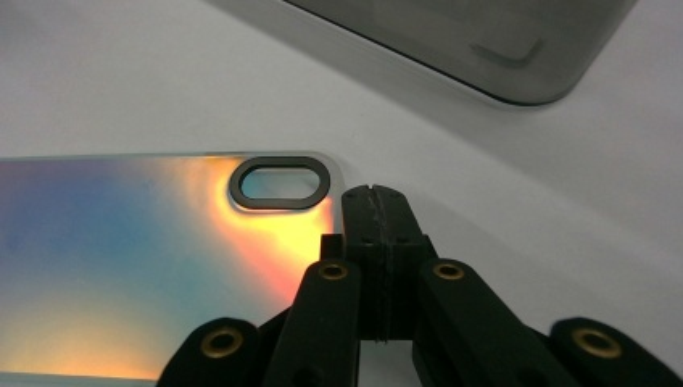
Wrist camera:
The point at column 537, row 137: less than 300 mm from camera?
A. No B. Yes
B. Yes
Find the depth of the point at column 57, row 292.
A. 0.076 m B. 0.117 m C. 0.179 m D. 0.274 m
B. 0.117 m
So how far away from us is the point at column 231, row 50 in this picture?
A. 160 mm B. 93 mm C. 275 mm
A. 160 mm
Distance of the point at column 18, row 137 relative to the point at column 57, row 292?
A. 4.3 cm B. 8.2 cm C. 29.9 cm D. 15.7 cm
B. 8.2 cm
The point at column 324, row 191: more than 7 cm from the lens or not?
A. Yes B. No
A. Yes
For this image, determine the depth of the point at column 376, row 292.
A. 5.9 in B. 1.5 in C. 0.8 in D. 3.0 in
D. 3.0 in
